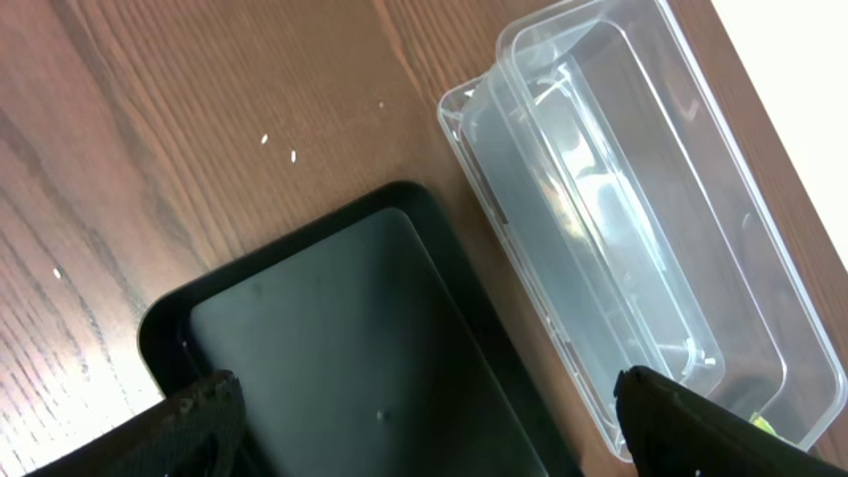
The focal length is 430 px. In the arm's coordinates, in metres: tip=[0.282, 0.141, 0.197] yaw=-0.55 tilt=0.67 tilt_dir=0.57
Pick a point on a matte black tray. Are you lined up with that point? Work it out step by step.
Matte black tray: at (346, 318)
Spot straight below the gripper: (324, 328)
Gap right in the picture: about 0.015 m
Gap up in the picture: about 0.006 m
Picture right, in the arm's axes = (cos(yaw), sin(yaw)) = (cos(-0.55), sin(-0.55)) = (0.853, -0.523)
Picture up, in the arm's axes = (-sin(yaw), cos(yaw)) = (0.523, 0.853)
Move = gap right * picture right + gap up * picture up = 0.015 * (0.853, -0.523) + 0.006 * (0.523, 0.853) = (0.016, -0.003) m
Target = tip + move = (0.282, 0.141) + (0.016, -0.003) = (0.298, 0.138) m
Distance to move = sqrt(0.016^2 + (-0.003)^2) = 0.016 m
Lined up (within 0.02 m)? 0.016 < 0.02, so yes
